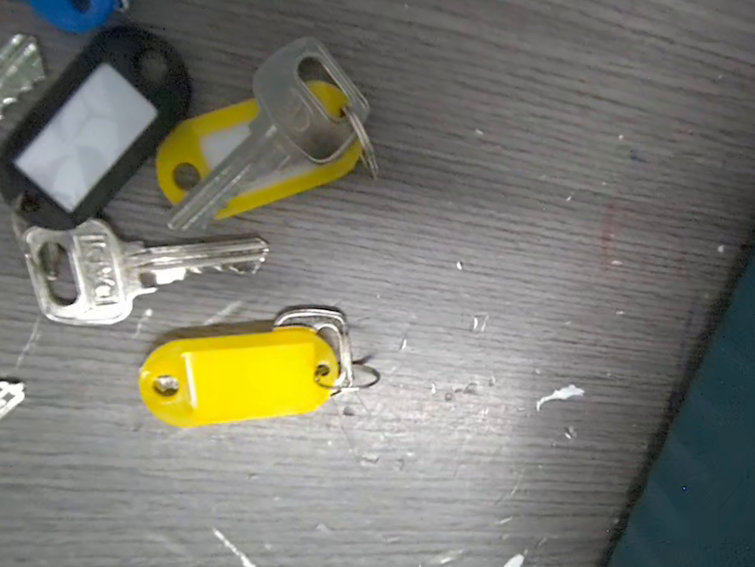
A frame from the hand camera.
How long do you think the black-tagged key @ (95,128) is? [m] Format: JSON Answer: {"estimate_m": 0.048}
How far is the yellow-tagged key @ (206,138) from me, looking through this camera? [m] Format: JSON Answer: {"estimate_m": 0.135}
Depth to the black-tagged key @ (95,128), please. [m] Format: JSON Answer: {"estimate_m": 0.128}
